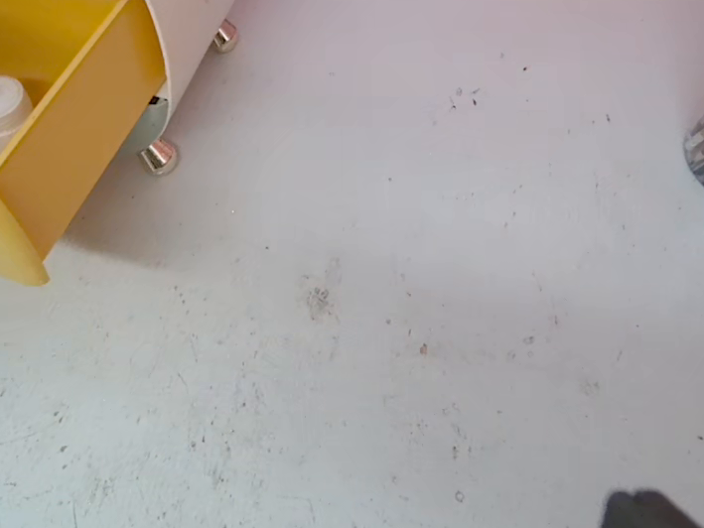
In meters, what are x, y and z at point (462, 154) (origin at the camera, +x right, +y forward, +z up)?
(0.079, 0.495, 0.078)

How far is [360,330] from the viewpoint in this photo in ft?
1.42

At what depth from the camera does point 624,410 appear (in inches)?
16.22

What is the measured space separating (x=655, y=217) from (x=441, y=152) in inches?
5.84

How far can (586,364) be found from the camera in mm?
424

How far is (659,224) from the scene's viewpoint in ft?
1.54

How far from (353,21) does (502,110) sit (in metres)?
0.15

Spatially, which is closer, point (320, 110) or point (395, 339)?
point (395, 339)

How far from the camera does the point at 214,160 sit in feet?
1.61

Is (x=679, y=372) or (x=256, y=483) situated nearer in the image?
(x=256, y=483)

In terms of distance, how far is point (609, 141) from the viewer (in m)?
0.50

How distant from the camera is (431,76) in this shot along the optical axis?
531 millimetres

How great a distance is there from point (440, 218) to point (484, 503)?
169 mm

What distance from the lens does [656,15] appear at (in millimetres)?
563

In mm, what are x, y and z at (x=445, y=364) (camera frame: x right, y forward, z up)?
(54, 422, -53)

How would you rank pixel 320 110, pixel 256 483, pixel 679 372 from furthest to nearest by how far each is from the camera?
pixel 320 110
pixel 679 372
pixel 256 483

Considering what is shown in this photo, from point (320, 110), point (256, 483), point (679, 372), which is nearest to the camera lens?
point (256, 483)

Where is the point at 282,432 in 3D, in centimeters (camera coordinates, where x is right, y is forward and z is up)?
(-4.2, 40.2, -8.7)

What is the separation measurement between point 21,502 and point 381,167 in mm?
300

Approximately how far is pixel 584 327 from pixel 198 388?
0.781 feet

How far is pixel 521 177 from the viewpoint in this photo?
0.49 m

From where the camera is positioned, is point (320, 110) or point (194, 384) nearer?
point (194, 384)

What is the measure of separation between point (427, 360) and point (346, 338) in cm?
5.1
